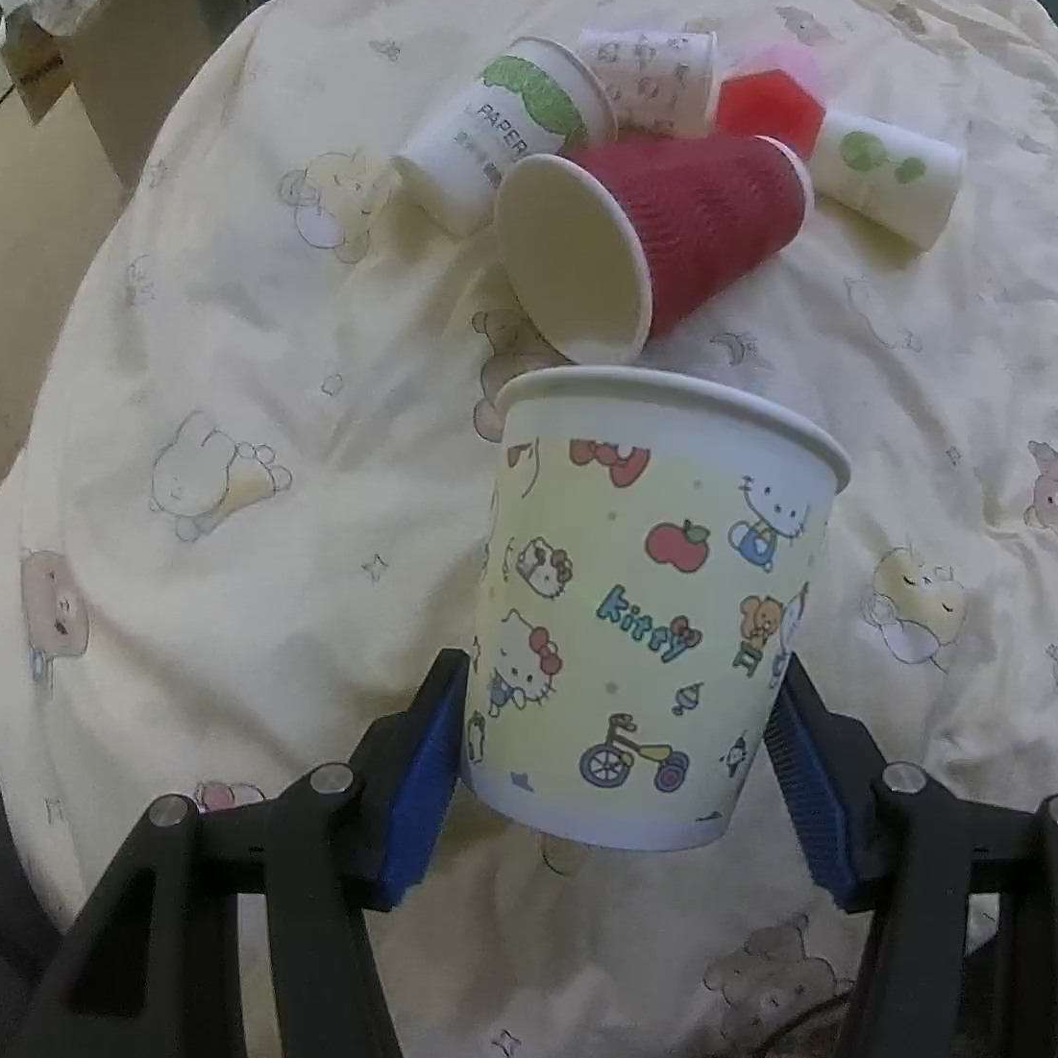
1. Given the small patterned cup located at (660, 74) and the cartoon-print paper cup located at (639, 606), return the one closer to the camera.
Should be the cartoon-print paper cup.
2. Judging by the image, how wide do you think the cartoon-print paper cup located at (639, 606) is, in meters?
About 0.06 meters.
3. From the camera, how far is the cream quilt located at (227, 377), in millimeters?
Maybe 186 millimeters.
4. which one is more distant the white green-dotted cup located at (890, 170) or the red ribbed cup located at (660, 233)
That would be the white green-dotted cup.
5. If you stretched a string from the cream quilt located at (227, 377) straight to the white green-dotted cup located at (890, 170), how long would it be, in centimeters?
About 33 centimeters apart.
